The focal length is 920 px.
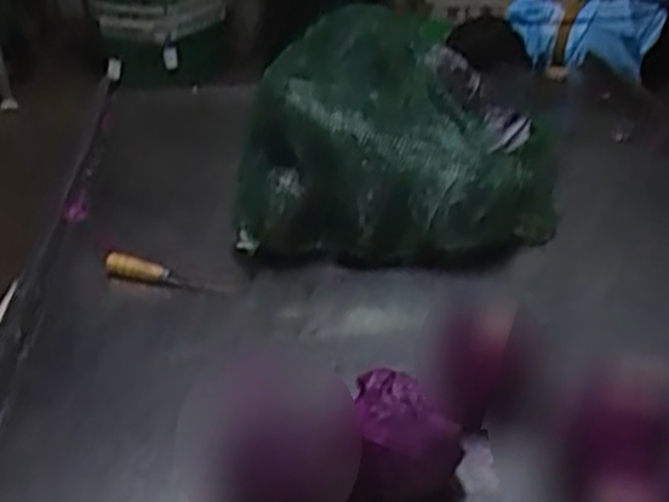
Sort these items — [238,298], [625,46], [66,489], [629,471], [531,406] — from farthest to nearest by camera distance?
[625,46] > [238,298] > [531,406] > [66,489] > [629,471]

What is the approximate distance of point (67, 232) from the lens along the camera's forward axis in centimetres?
134.2

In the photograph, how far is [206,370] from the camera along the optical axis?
1101 millimetres

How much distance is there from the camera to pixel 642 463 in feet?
2.528

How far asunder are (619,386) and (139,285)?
61.5 cm

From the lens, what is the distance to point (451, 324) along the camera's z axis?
1147mm

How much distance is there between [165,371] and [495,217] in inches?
18.95

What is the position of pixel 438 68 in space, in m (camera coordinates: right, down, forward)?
(0.147, -0.258, 1.309)

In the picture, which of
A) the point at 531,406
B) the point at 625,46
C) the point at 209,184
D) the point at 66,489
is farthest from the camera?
the point at 625,46

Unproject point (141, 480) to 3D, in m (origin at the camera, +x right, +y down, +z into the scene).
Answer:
(-0.187, 0.222, 0.891)

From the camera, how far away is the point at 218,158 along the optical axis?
1.663 metres

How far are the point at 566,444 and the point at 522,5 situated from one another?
1130 millimetres

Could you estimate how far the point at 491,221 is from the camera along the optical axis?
1233mm

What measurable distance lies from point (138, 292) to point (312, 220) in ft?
0.819

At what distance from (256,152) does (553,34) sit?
2.366ft

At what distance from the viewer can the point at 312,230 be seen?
4.148ft

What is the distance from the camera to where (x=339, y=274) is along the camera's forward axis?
4.078 ft

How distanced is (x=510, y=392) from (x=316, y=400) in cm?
22.8

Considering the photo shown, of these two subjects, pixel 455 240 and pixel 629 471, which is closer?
pixel 629 471

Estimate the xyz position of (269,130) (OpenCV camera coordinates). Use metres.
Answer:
(-0.091, -0.170, 1.311)

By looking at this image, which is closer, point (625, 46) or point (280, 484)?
point (280, 484)

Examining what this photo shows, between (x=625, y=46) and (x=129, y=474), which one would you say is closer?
(x=129, y=474)

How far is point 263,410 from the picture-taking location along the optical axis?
3.428ft
